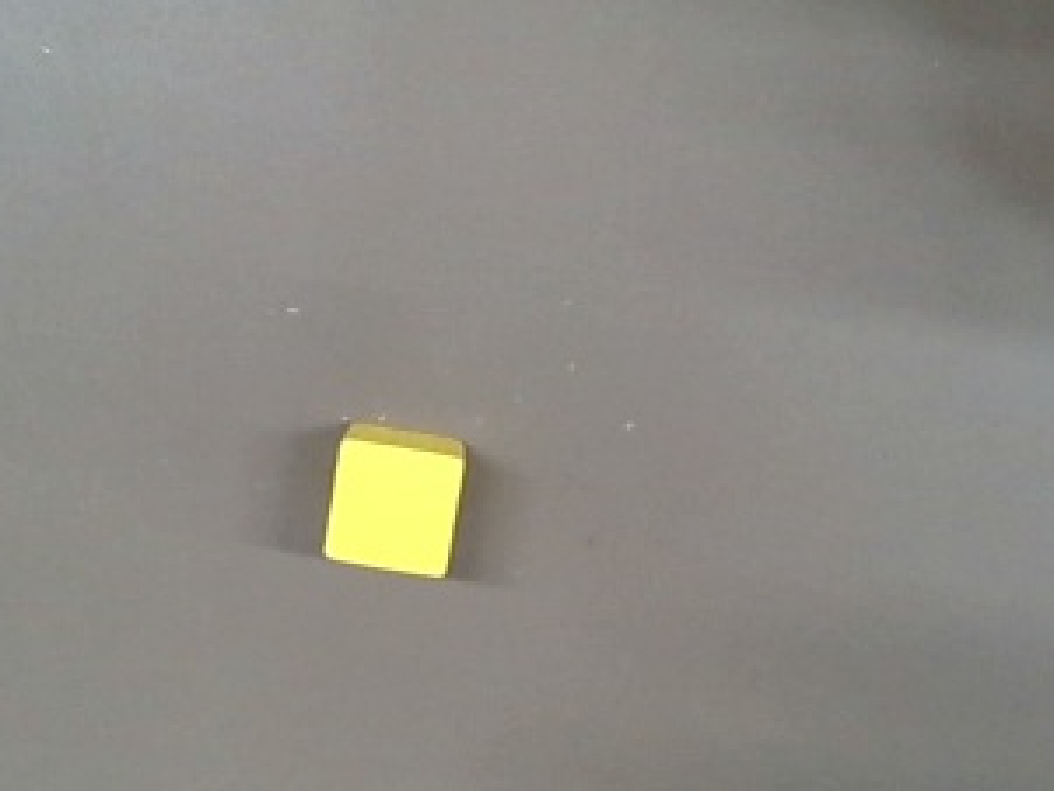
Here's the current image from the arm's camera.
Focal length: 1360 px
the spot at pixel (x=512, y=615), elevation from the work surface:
0.0 cm
